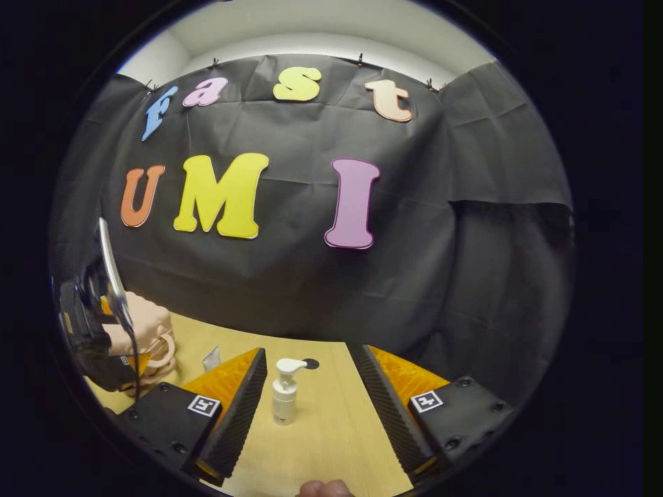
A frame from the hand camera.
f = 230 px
Please report the distance between the lens and point (154, 134). Roughly is fine.
637mm.
camera to point (339, 118) distance pls
Roughly is fine.
718mm.
From the camera's point of view, is point (168, 230) more than 1000mm away? True or false?
False.
what is distance of point (394, 211) to the camera
Roughly is fine.
766mm.
Camera-to-point (369, 335) range? Roughly is fine.
784mm.
What's the length of the vector from point (361, 172) to point (394, 211)? Roughly is fine.
186mm.
How far into the scene is point (336, 212), counting from the camera? Roughly is fine.
717mm.
